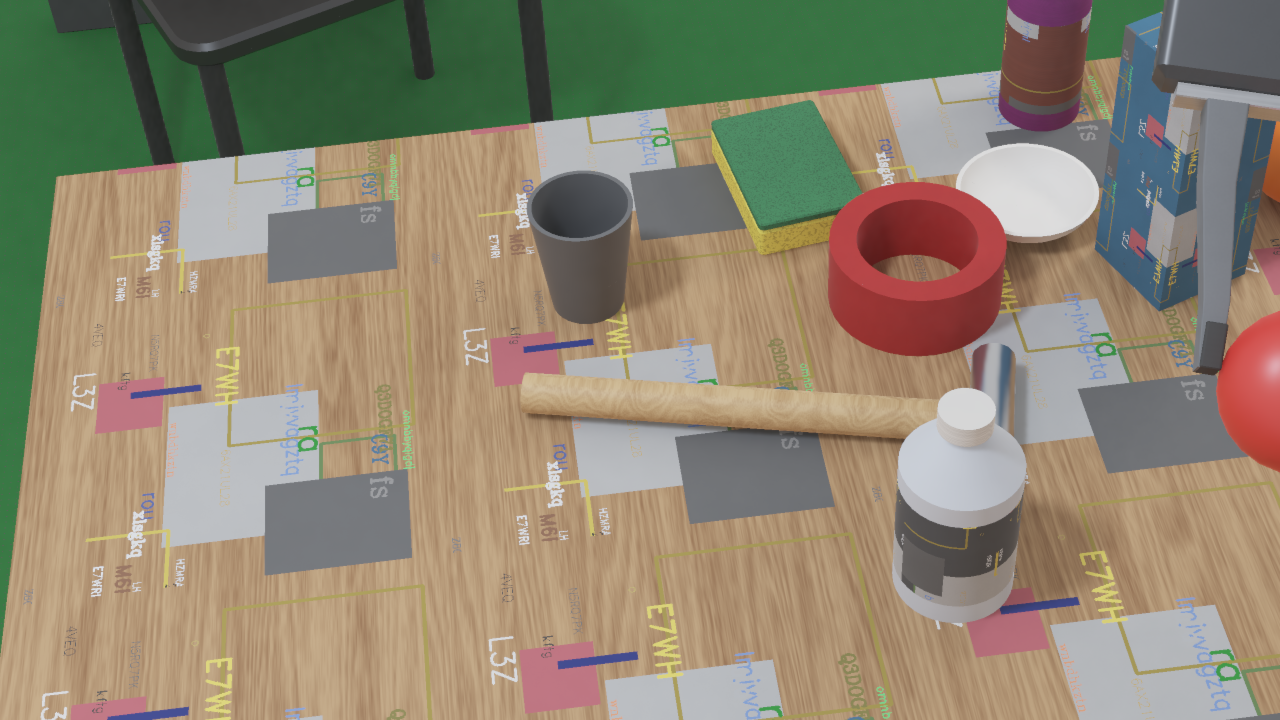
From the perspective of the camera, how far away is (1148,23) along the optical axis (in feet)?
4.160

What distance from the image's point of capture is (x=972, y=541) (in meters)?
1.142

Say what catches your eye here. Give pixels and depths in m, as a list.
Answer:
- hammer (765,402): 1.284 m
- bottle (958,511): 1.125 m

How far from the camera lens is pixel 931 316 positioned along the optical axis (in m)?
1.314

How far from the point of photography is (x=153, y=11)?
2320 millimetres

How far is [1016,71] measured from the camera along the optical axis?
1458mm

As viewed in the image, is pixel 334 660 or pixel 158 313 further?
pixel 158 313

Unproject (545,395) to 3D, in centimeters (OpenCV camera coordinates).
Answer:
(-5.7, 2.2, 130.1)

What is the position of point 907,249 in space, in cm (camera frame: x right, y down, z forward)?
(17.4, -7.2, 140.0)

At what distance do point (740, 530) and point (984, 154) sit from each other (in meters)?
0.347

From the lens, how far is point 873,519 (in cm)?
124.8

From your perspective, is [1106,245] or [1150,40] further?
[1106,245]

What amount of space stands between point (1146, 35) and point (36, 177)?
193.0cm

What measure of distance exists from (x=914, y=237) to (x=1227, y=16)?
55.6cm

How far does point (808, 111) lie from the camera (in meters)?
1.467

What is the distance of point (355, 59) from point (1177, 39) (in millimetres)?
2252

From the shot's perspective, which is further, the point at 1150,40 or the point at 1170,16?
the point at 1150,40

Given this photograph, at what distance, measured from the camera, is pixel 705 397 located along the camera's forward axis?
1289 mm
